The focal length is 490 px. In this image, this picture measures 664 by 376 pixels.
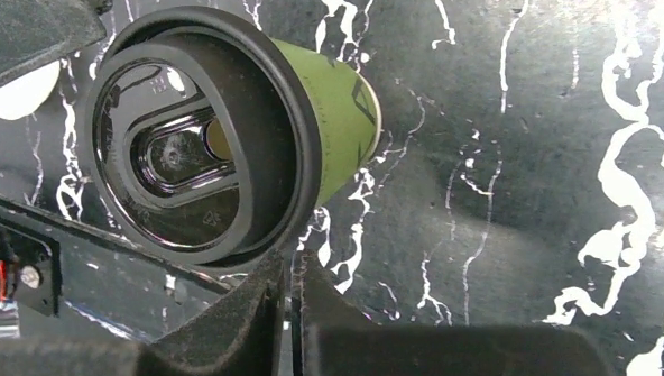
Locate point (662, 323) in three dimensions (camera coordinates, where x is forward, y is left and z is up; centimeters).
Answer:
(21.8, -14.6, -6.0)

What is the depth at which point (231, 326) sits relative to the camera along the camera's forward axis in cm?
8.5

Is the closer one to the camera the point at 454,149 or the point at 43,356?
the point at 43,356

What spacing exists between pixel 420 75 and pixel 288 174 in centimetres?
11.7

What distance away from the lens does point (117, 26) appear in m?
0.31

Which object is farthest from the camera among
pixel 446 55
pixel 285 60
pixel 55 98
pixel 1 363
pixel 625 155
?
pixel 55 98

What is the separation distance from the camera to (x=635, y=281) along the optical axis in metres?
0.22

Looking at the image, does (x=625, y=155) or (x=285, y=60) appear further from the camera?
(x=625, y=155)

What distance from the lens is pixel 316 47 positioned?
25.5 cm

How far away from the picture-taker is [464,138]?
0.771ft

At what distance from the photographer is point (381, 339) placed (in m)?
0.03

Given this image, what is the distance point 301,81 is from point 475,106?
0.11 metres

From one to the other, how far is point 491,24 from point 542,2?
21 millimetres

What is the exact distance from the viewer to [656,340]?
220mm

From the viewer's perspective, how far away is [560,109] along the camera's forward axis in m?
0.22

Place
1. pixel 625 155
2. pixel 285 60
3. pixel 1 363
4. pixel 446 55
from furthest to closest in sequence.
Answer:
pixel 446 55
pixel 625 155
pixel 285 60
pixel 1 363

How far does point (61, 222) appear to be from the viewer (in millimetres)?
372

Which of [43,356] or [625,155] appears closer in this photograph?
[43,356]

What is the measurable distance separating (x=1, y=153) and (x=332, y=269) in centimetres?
29.8

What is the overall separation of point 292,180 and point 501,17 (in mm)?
132

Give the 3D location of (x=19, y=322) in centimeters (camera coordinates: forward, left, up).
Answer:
(42.5, 28.5, -12.3)

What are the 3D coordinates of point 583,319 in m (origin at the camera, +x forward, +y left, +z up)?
(0.230, -0.118, -0.062)

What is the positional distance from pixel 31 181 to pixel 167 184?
28.8 cm
